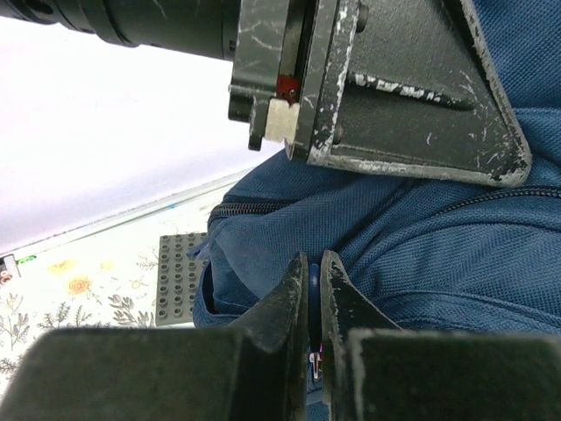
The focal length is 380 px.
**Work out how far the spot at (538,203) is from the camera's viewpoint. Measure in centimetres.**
11.7 cm

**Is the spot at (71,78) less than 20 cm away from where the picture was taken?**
No

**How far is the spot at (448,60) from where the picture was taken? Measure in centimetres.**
10.8 cm

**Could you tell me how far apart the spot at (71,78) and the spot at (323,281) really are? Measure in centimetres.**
46.2 cm

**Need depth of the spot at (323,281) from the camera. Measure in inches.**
4.3 in

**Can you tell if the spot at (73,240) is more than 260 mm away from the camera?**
Yes

